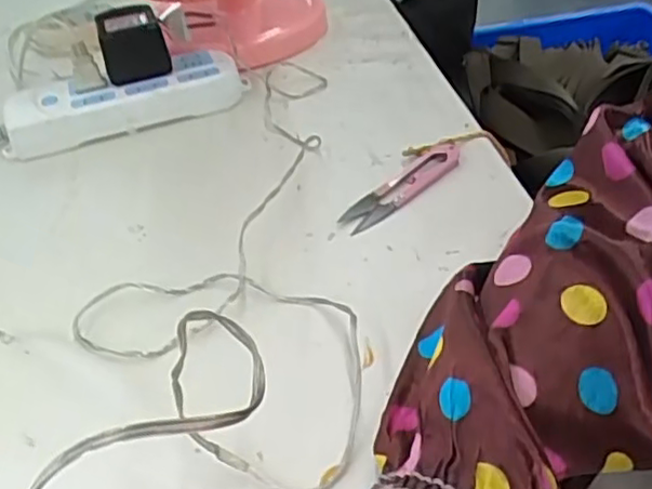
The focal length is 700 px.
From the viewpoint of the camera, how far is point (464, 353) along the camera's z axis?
250mm

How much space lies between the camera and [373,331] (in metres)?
0.359

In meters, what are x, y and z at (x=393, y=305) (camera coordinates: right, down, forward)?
(0.036, 0.033, 0.375)

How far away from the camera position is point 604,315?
10.23 inches

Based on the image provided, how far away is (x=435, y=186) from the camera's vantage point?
17.61 inches

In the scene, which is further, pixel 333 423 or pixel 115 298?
pixel 115 298

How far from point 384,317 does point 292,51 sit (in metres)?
0.389

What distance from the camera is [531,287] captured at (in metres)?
0.272

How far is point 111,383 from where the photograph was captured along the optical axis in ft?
1.158

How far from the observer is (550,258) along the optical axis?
27.5 centimetres

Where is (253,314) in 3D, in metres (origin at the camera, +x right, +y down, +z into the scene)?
(-0.039, 0.038, 0.380)

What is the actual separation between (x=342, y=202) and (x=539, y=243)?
0.189 m

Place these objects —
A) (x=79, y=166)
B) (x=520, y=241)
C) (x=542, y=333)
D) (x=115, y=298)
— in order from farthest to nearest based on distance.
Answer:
(x=79, y=166) > (x=115, y=298) > (x=520, y=241) > (x=542, y=333)

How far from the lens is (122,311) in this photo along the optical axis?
1.258 ft

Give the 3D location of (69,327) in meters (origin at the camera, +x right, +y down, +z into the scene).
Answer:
(-0.137, 0.044, 0.383)

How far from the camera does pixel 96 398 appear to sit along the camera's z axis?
0.346 m

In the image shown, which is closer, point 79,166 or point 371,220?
point 371,220

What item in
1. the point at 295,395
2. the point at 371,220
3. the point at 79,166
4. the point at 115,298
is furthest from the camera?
the point at 79,166

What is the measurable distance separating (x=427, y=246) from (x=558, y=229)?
0.431ft

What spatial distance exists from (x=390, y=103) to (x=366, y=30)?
0.166 meters

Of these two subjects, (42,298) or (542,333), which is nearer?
(542,333)

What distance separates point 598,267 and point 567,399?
0.054m

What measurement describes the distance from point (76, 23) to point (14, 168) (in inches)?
13.13
